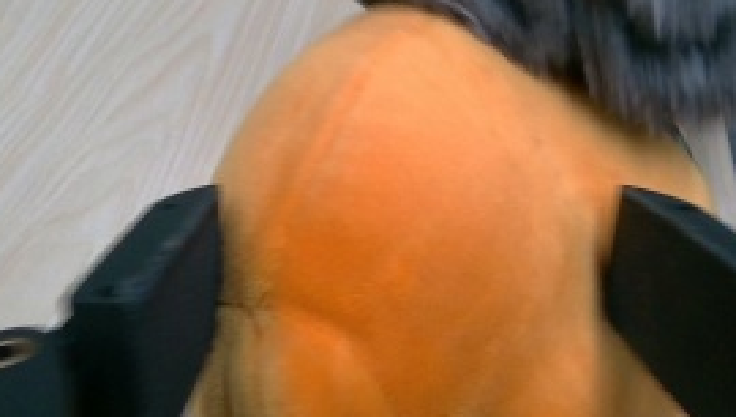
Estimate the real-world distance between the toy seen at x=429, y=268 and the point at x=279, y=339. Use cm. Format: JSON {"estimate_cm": 2.3}
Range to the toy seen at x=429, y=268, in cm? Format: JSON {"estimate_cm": 8.3}
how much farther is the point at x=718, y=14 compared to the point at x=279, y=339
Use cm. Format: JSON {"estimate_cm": 2.1}
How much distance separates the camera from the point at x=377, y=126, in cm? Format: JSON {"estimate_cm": 9.9}
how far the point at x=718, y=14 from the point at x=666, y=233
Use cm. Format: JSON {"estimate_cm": 4.9}
